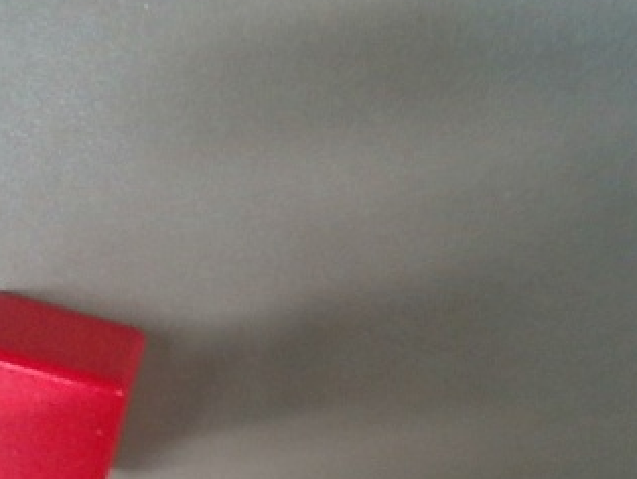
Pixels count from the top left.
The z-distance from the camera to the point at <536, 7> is 235 mm.
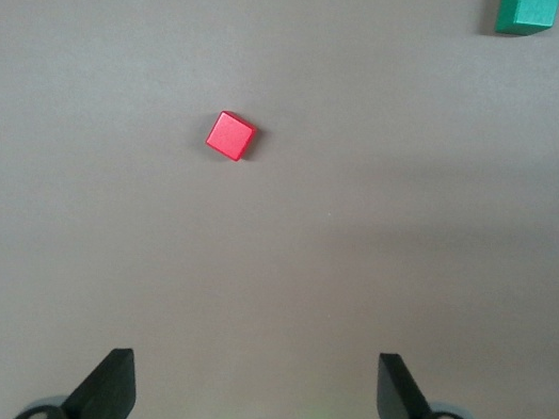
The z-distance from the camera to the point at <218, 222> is 622 mm.
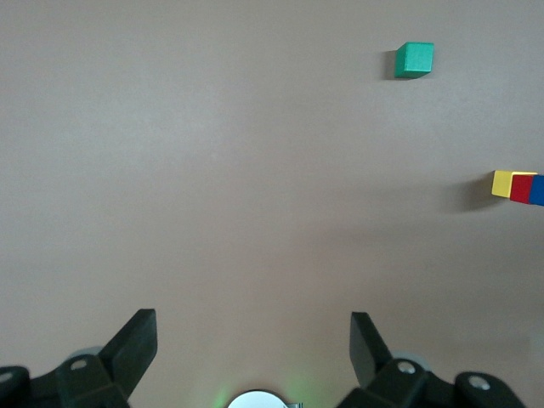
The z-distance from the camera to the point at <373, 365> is 115 mm.
